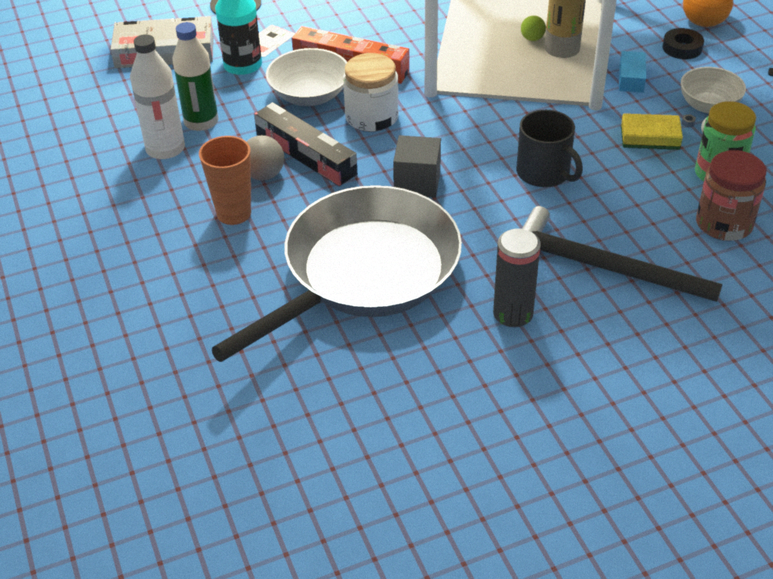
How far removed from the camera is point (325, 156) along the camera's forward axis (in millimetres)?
1693

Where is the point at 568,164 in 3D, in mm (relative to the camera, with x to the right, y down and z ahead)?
(269, -185, 1692)

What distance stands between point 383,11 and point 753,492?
3.672 ft

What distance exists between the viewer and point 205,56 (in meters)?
1.74

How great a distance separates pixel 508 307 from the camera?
147.2cm

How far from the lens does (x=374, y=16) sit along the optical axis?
203.5 cm

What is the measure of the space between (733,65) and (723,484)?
85.8 cm

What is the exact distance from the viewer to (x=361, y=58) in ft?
5.82

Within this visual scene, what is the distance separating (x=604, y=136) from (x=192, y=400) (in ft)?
2.55

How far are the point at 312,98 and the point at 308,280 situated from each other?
374mm

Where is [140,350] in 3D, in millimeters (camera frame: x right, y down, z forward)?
(-319, 80, 1486)

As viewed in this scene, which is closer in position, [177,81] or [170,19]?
[177,81]

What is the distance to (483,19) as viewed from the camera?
2.01 m

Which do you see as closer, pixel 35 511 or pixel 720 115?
pixel 35 511

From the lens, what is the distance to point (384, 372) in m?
1.45

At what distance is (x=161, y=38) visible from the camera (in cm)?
193.0

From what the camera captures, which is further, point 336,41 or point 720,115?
point 336,41
